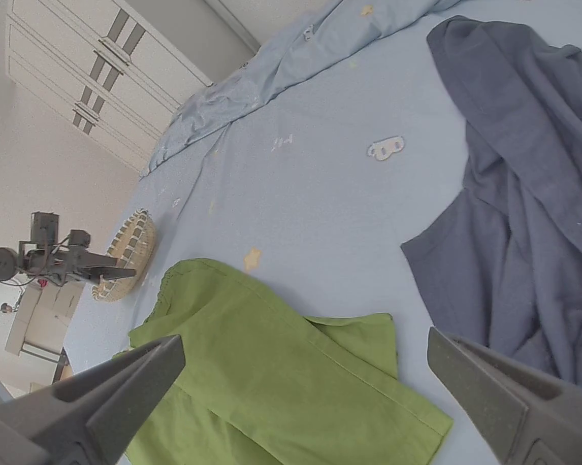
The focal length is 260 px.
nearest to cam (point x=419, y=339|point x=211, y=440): Point x=419, y=339
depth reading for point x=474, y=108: 9.2 inches
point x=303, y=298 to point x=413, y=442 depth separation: 5.5 inches
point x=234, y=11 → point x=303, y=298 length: 70.7 inches
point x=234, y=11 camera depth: 51.0 inches
